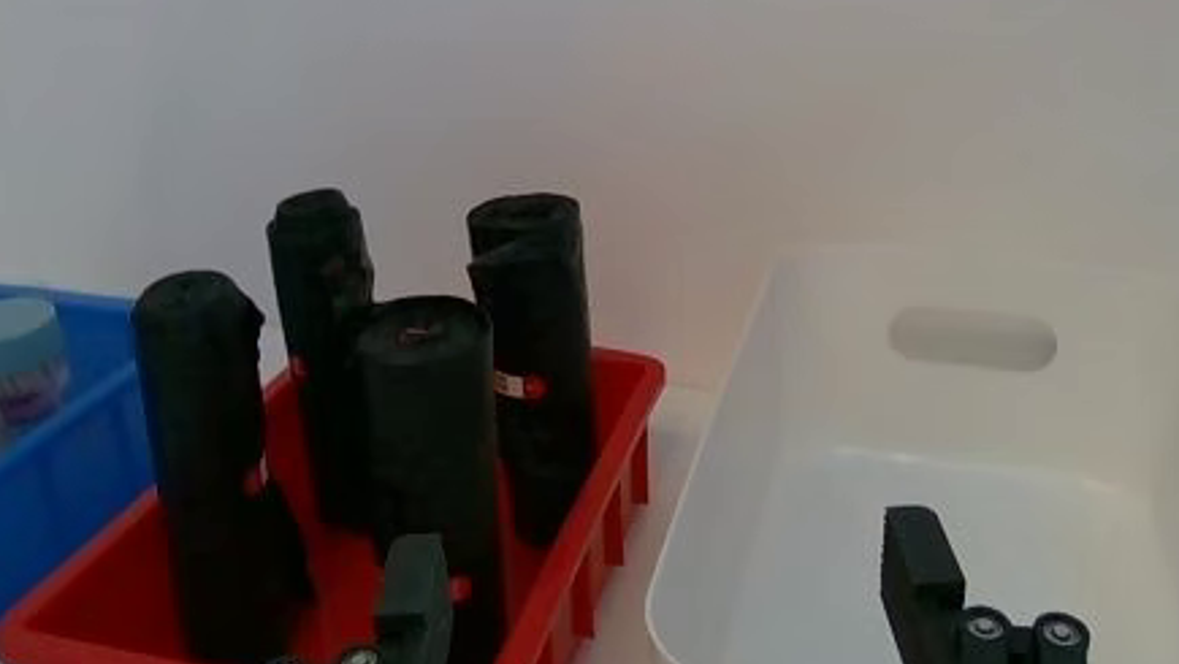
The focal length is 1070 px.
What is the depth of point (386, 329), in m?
0.35
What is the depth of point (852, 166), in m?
0.55
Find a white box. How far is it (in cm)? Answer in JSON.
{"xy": [1069, 410], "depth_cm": 51.4}
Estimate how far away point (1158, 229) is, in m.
0.52
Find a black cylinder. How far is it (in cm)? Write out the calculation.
Pixel: (424, 353)
Endpoints: (373, 509), (498, 499)
Apparent size = sqrt((498 - 373)^2 + (509 - 499)^2) = 125 px
Real size ≈ 4.1 cm
Depth = focal length * real size / apparent size = 1070 * 4.1 / 125 = 35.1 cm
